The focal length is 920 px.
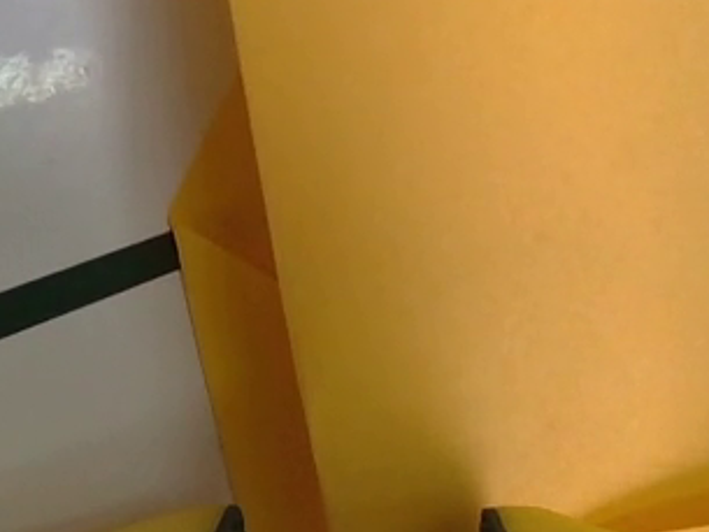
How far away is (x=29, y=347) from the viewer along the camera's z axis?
8.2 centimetres

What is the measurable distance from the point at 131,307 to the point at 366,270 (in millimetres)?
24

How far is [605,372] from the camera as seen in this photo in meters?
0.11

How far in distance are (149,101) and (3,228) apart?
0.02 meters

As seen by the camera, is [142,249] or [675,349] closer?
[142,249]

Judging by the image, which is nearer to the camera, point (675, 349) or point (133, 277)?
point (133, 277)

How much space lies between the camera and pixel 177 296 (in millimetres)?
92

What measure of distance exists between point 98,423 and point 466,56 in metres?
0.05

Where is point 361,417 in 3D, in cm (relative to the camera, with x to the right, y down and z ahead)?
(0.1, 1.6, 9.9)

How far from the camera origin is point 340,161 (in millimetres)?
89

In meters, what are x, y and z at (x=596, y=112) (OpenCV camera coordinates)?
(0.026, -0.017, 0.100)

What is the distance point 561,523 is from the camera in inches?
3.40

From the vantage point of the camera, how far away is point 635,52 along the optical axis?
0.10m

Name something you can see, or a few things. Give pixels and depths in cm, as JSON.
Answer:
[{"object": "paper", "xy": [656, 68], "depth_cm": 10.1}]

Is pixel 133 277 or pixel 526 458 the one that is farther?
pixel 526 458

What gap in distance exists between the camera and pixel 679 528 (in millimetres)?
122

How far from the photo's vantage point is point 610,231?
10.5 cm

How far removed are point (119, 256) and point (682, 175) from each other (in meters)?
0.07
